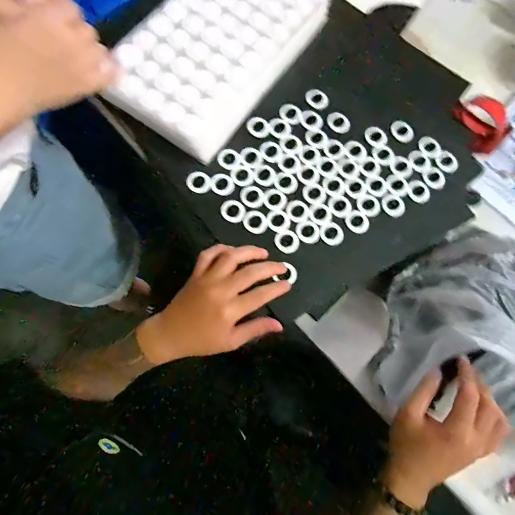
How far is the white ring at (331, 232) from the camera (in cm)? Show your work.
Edge pixels: (332, 222), (332, 246)
Real size ~ 3.1 cm
Size in pixels = 246 - 222 = 24 px
Focal length ~ 330 px
Distance from the camera = focal length * real size / size in pixels = 330 * 3.1 / 24 = 42.6 cm
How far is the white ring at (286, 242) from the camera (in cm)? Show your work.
Edge pixels: (273, 242), (299, 242)
Real size ~ 3.2 cm
Size in pixels = 299 - 273 = 26 px
Distance from the camera = focal length * real size / size in pixels = 330 * 3.2 / 26 = 40.6 cm
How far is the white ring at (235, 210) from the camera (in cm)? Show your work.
Edge pixels: (220, 211), (246, 211)
Real size ~ 3.4 cm
Size in pixels = 246 - 220 = 26 px
Distance from the camera = focal length * real size / size in pixels = 330 * 3.4 / 26 = 43.2 cm
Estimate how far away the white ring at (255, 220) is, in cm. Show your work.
Edge pixels: (242, 222), (267, 222)
Real size ~ 3.3 cm
Size in pixels = 267 - 242 = 25 px
Distance from the camera = focal length * real size / size in pixels = 330 * 3.3 / 25 = 43.6 cm
